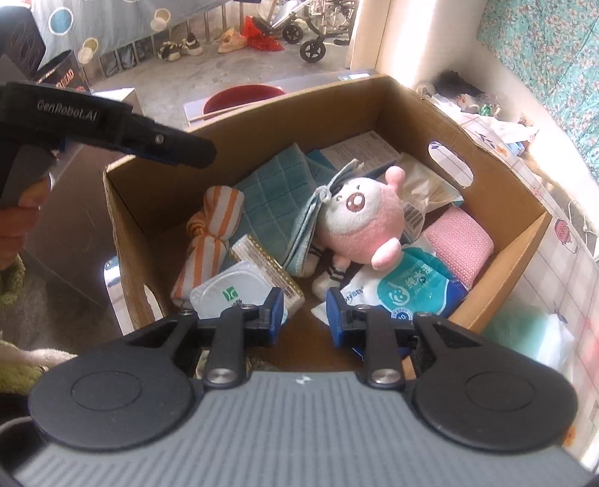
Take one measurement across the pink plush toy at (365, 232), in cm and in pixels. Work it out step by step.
Actual span: about 8.4 cm
Edge pixels: (315, 232), (402, 233)
Apparent span = sqrt((402 - 315)^2 + (233 - 232)^2) = 87 px
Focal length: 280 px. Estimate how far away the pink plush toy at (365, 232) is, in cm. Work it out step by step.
Distance = focal length * actual span / apparent span = 280 * 8.4 / 87 = 27.0 cm
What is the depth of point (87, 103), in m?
0.091
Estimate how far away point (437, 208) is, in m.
0.345
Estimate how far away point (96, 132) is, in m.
0.099
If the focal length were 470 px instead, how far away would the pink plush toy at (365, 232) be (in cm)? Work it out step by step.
Distance = focal length * actual span / apparent span = 470 * 8.4 / 87 = 45.4 cm
